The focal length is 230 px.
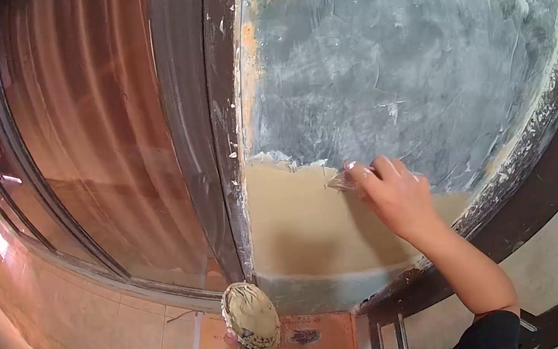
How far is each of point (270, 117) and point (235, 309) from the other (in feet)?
1.121

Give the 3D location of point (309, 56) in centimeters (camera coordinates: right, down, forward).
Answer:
(3.4, -13.5, 23.6)

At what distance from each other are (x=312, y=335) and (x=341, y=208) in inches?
46.96

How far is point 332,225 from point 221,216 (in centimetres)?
23.9

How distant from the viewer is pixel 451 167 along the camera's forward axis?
1.173ft

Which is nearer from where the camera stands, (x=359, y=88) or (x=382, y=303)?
(x=359, y=88)

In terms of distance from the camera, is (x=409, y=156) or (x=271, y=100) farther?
(x=409, y=156)

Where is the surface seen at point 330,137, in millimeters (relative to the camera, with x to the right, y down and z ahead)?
(73, -53, 319)

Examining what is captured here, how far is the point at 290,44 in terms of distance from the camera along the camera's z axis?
0.744 feet

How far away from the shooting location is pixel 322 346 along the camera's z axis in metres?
1.110

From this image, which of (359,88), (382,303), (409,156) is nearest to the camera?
(359,88)

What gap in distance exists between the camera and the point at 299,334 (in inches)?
46.13

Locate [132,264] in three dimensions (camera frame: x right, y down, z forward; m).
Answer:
(-1.120, 0.677, 1.366)

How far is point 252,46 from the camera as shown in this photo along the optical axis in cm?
22.9

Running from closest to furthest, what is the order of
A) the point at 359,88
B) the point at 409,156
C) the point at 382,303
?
the point at 359,88 < the point at 409,156 < the point at 382,303

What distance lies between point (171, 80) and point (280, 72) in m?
0.147

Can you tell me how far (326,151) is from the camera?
0.338m

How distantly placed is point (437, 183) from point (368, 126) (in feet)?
0.775

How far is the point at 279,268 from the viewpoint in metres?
0.681

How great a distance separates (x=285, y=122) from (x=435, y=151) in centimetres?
26.8

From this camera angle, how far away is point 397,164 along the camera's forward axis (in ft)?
0.932

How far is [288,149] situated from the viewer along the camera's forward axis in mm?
337
